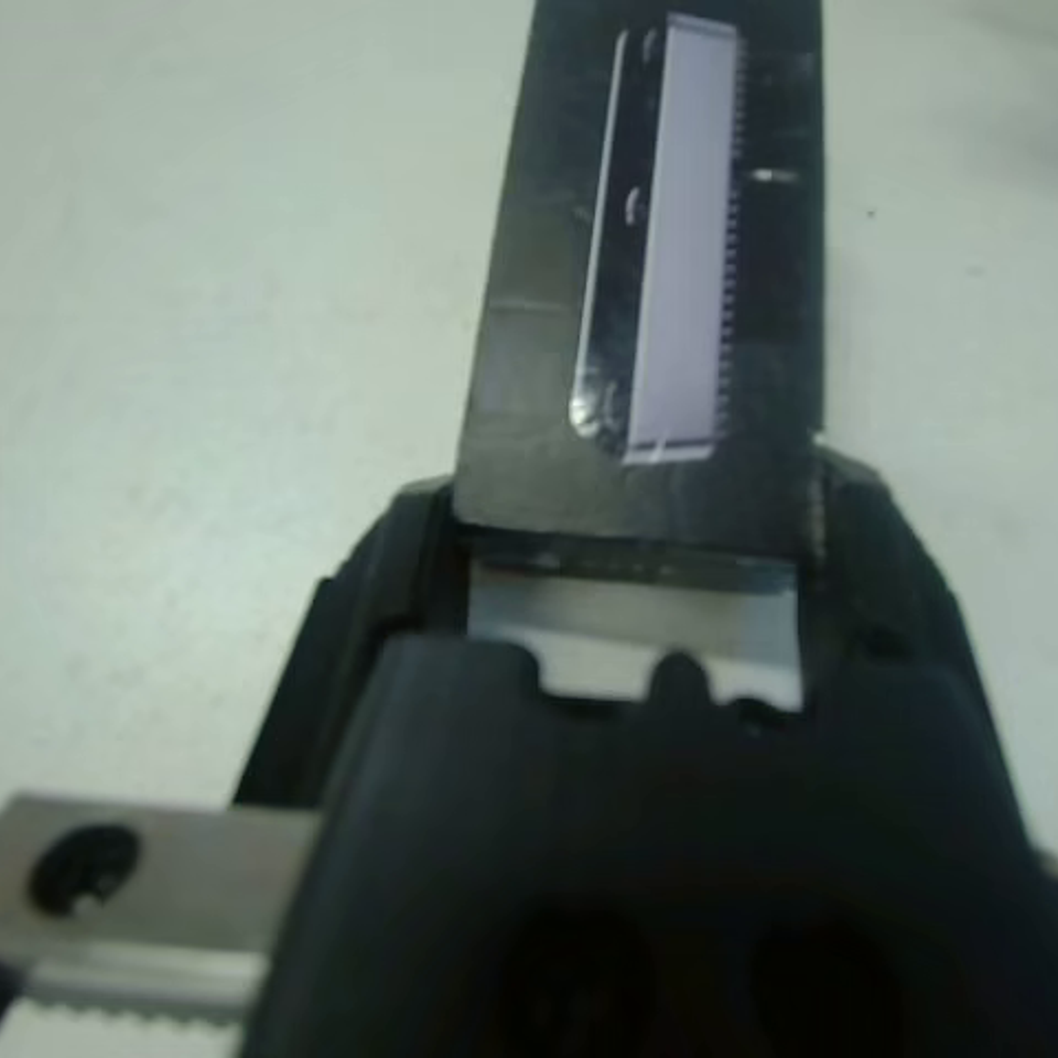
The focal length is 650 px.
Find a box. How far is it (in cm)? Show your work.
Position in the image: (644, 413)
Edge pixels: (488, 284), (820, 295)
Size in pixels = sqrt((820 - 488)^2 + (295 - 284)^2) = 332 px
Real size: about 5.3 cm
Distance = focal length * real size / size in pixels = 650 * 5.3 / 332 = 10.4 cm
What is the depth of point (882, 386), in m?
0.149
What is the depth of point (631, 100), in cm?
11.2
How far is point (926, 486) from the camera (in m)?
0.138
